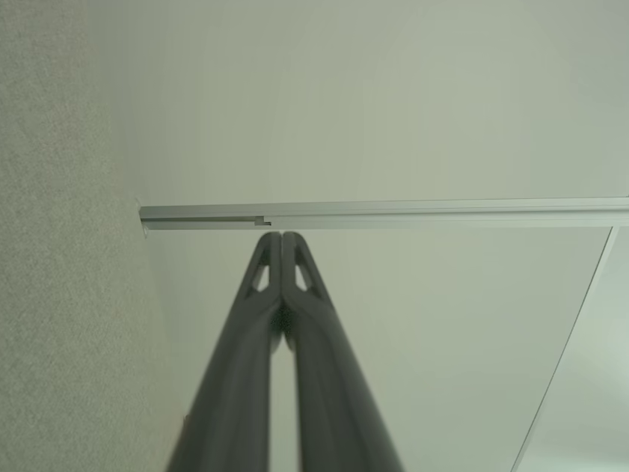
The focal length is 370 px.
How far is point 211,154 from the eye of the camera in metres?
0.67

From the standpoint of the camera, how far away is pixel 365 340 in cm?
92.5

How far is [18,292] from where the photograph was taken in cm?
20.6

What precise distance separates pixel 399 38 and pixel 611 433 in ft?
4.22

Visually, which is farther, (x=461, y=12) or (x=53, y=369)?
(x=461, y=12)

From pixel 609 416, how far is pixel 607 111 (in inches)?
35.45

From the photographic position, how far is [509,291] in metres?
0.87

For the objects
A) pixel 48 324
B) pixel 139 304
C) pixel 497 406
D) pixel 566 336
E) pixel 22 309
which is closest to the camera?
pixel 22 309

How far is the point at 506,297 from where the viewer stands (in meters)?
0.88

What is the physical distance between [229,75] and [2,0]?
0.44 meters

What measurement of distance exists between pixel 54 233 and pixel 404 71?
58.2 cm

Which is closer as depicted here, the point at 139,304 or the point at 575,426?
the point at 139,304

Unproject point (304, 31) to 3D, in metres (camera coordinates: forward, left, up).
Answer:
(0.585, 0.015, 0.336)

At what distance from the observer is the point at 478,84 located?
0.65 metres

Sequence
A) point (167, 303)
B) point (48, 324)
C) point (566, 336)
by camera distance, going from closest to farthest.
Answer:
point (48, 324) → point (167, 303) → point (566, 336)

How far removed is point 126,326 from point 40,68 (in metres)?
0.24

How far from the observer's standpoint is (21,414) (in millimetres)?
206

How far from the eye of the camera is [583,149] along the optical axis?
2.347 feet

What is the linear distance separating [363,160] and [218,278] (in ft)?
1.34

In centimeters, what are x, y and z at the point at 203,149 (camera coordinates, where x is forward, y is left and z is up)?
(66.7, 20.6, 16.1)

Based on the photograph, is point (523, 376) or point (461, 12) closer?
point (461, 12)

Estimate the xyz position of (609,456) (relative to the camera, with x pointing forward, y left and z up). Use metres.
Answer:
(1.185, -0.911, -0.684)

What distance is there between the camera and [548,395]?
103.8 cm
